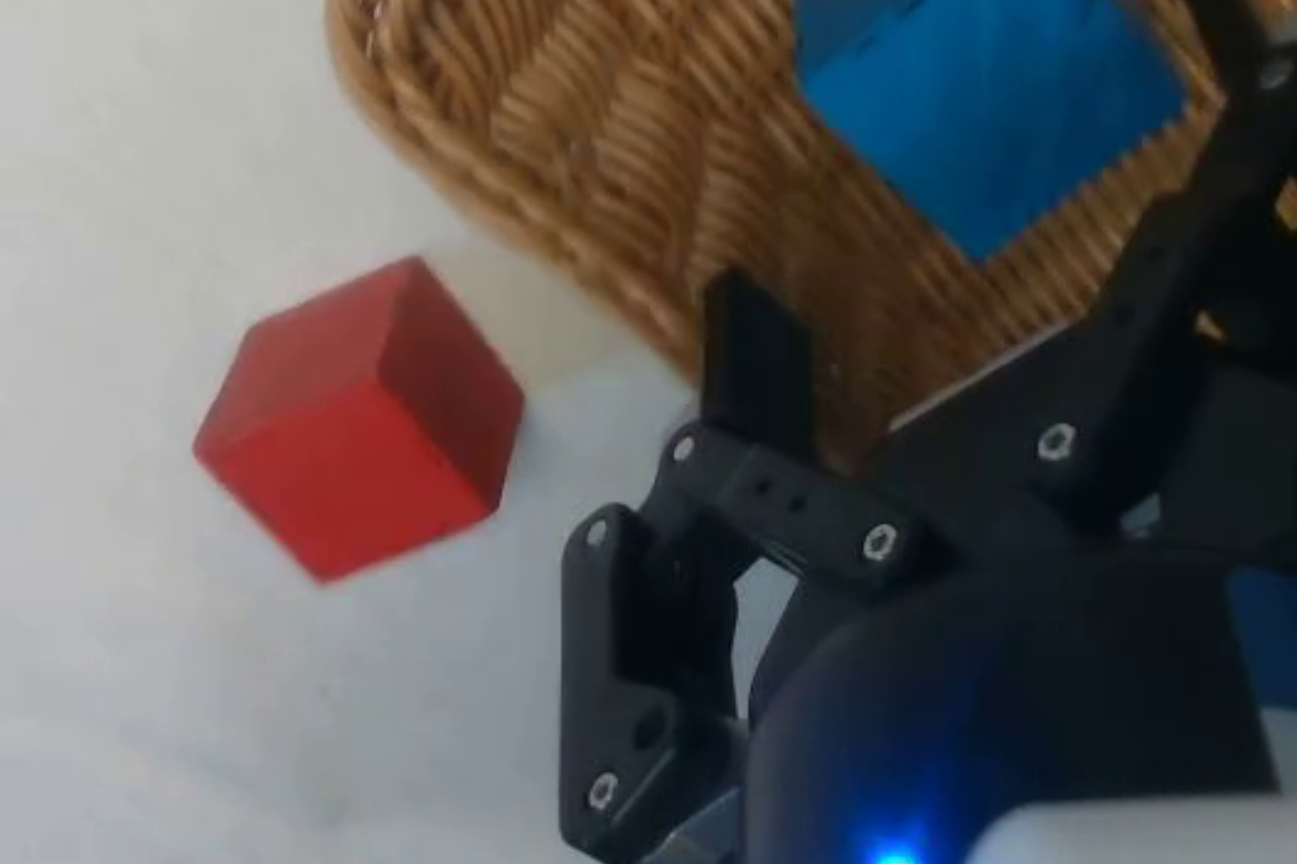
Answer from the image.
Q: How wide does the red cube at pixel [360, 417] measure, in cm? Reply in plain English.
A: The span of the red cube at pixel [360, 417] from edge to edge is 6.6 centimeters.
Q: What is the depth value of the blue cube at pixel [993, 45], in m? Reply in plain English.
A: From the lens, the blue cube at pixel [993, 45] is about 0.252 meters away.
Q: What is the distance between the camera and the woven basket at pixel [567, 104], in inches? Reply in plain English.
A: The distance between the lens and the woven basket at pixel [567, 104] is 11.5 inches.
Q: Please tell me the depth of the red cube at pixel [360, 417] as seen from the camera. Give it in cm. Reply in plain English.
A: The red cube at pixel [360, 417] appears at a camera distance of 32.5 centimeters.
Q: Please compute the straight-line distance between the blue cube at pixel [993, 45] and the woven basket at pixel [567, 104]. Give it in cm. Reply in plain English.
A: The segment joining the blue cube at pixel [993, 45] and the woven basket at pixel [567, 104] has a length of 8.8 centimeters.
